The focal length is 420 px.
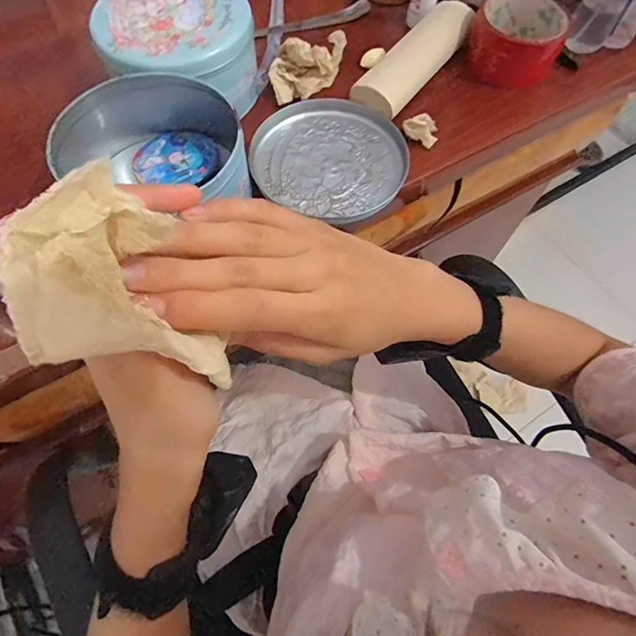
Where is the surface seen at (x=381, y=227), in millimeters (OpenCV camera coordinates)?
(66, -96, 447)

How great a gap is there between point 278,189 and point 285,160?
0.034 meters

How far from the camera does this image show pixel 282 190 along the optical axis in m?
0.359

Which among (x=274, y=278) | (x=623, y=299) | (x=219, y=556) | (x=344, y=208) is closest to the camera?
(x=274, y=278)

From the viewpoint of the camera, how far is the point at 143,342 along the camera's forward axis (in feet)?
0.417

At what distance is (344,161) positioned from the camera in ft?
1.231

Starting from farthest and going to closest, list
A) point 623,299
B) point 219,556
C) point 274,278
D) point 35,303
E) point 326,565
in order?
point 623,299
point 219,556
point 326,565
point 274,278
point 35,303

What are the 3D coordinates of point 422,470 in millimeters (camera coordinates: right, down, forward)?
(82, 120, 337)

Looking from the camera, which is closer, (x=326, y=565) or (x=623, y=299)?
(x=326, y=565)

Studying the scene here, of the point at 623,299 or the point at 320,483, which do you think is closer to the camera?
the point at 320,483

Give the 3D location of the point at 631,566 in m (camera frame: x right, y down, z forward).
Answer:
(0.135, 0.107, 0.186)

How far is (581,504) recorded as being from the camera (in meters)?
0.208

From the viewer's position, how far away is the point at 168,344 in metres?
0.135

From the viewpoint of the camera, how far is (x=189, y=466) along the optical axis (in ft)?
0.602

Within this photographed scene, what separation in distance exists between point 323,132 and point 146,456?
320mm

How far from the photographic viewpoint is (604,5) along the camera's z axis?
0.421 metres

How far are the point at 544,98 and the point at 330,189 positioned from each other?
0.247m

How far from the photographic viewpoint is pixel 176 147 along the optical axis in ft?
1.178

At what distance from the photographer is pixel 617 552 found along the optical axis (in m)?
0.191

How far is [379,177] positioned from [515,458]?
24.4 cm

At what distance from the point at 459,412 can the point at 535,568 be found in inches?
11.90

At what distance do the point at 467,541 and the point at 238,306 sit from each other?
0.173 m

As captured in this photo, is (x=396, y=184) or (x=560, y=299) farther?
(x=560, y=299)
